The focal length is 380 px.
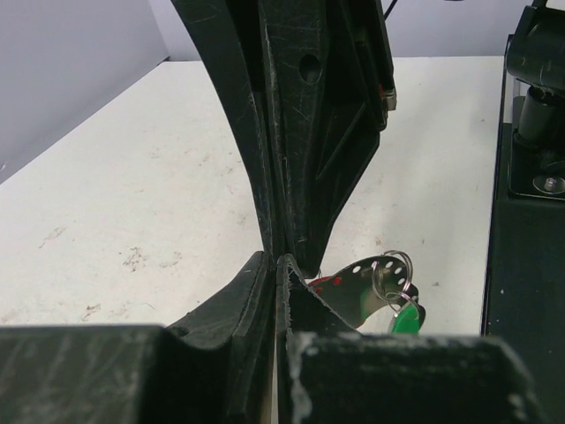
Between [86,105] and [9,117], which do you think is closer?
[9,117]

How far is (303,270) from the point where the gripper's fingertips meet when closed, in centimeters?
1.3

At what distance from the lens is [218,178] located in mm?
507

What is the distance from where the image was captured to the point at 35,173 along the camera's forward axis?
2.022 feet

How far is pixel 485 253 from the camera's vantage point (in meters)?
0.343

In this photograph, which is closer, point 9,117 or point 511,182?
point 511,182

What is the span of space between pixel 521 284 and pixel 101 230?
45.7cm

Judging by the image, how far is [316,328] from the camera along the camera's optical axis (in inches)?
3.08

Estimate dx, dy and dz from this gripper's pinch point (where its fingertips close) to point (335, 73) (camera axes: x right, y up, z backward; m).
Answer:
(0.024, 0.074, -0.004)

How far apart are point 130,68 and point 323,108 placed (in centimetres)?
84.4

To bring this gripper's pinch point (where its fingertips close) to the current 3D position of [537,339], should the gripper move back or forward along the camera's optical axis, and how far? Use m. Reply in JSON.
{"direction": "forward", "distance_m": 0.129}

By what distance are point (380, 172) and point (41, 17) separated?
2.129 ft

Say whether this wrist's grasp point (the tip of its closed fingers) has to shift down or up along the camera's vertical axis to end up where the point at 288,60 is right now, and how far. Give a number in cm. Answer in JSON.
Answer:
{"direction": "up", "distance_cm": 7.2}

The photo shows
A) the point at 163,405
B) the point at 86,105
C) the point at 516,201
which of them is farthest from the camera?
the point at 86,105

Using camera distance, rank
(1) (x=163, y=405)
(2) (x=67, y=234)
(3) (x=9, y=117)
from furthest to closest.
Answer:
(3) (x=9, y=117)
(2) (x=67, y=234)
(1) (x=163, y=405)

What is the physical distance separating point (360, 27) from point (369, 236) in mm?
260

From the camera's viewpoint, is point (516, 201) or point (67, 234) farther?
point (67, 234)

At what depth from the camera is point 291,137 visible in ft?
0.470

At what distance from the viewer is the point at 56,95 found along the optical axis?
721mm

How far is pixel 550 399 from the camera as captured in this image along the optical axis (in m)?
0.249

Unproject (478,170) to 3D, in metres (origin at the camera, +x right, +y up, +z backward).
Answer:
(0.220, 0.047, -0.424)

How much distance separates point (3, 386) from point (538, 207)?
1.427 ft

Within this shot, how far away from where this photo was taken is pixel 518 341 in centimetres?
28.1

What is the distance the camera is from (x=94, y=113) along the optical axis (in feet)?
2.468

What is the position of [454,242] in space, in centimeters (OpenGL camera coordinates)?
(16.4, -2.9, -36.0)

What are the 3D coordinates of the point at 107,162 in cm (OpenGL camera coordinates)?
(-27.2, 7.6, -59.6)

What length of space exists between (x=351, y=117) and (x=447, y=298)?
22.0 centimetres
